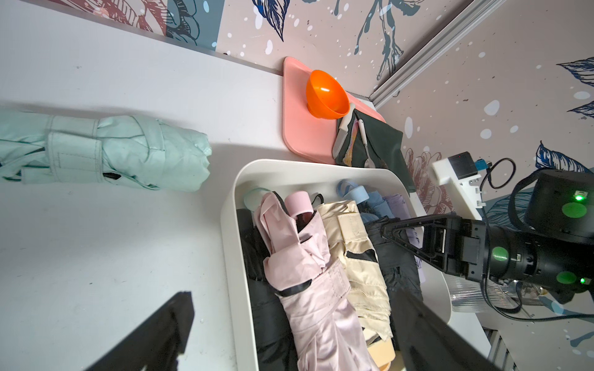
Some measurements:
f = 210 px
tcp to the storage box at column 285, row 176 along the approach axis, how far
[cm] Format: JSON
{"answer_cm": 21.6}

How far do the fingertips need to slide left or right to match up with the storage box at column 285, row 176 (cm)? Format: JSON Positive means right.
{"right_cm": -1.1}

